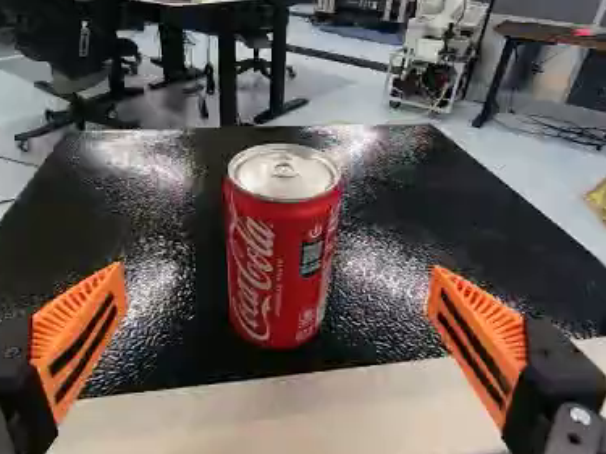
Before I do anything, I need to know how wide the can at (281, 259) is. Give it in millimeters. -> Looks like 56 millimeters.
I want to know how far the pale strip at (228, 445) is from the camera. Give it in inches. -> Somewhere near 7 inches.
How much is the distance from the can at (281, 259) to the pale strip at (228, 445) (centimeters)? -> approx 9 centimeters
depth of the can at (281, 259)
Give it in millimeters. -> 185 millimeters, roughly.
